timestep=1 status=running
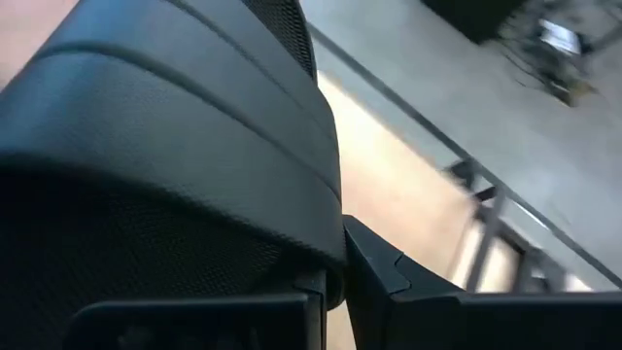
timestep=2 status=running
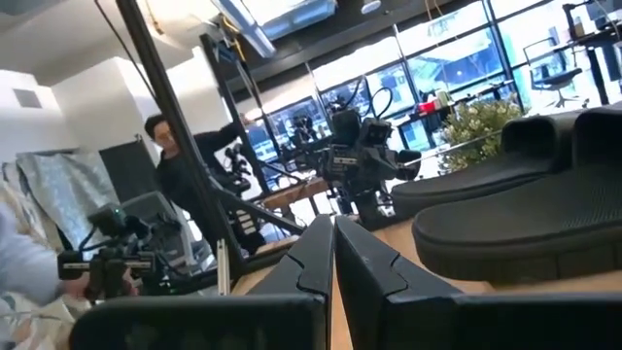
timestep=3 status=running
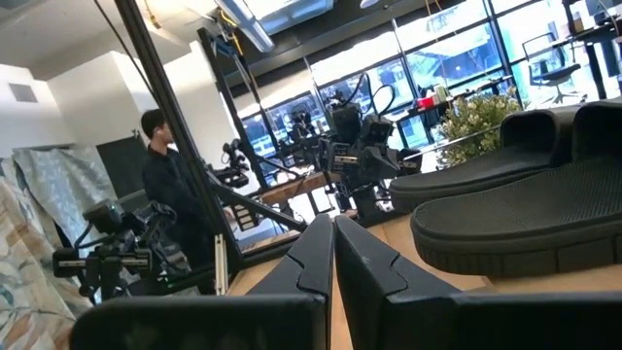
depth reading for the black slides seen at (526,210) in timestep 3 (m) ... 0.197
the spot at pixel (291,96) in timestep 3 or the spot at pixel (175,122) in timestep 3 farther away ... spot at pixel (291,96) in timestep 3
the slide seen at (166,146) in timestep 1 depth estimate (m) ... 0.059
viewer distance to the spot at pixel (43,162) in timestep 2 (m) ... 3.141
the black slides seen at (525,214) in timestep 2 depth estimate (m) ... 0.198
